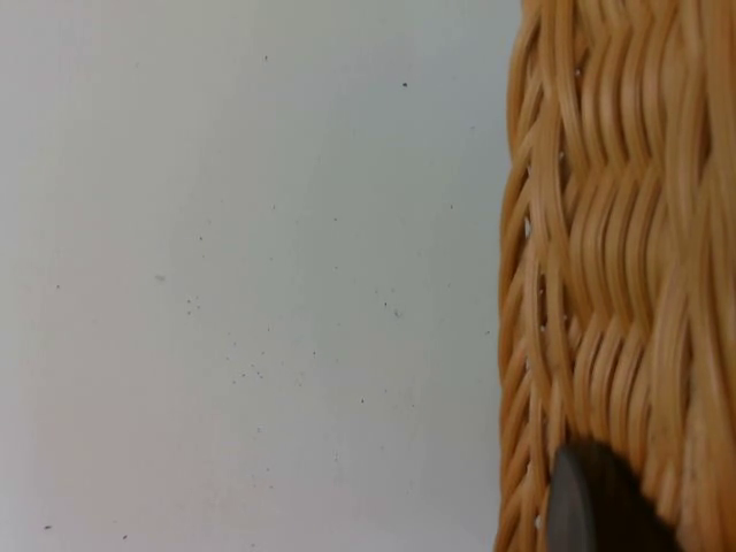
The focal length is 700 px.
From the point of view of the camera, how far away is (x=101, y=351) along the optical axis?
0.698ft

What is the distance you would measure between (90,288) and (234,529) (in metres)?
0.09

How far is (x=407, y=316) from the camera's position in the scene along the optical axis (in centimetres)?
25.9

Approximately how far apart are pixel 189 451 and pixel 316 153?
10.6 cm

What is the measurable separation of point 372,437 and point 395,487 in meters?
0.02

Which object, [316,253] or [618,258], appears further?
[316,253]

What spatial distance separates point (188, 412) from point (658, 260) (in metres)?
0.17

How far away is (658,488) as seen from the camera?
98 mm

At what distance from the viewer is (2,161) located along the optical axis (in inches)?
7.75

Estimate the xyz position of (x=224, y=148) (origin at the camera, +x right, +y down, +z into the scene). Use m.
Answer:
(-0.047, -0.044, 0.225)

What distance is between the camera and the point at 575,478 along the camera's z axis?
103 mm

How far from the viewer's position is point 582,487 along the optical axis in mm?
99

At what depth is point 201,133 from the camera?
221 mm

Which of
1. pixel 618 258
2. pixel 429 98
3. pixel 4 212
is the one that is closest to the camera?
pixel 618 258

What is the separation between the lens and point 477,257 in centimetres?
26.9

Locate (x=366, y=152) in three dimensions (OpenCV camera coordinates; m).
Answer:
(-0.002, -0.048, 0.247)

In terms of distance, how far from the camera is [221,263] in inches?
8.95

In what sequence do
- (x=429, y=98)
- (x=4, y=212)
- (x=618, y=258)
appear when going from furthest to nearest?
(x=429, y=98) > (x=4, y=212) > (x=618, y=258)

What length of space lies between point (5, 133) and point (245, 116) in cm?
6.9

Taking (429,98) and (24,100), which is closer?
(24,100)

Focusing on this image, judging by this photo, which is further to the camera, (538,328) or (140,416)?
(140,416)

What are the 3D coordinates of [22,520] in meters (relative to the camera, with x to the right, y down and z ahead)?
(-0.101, 0.067, 0.206)

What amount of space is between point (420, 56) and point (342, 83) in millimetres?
33
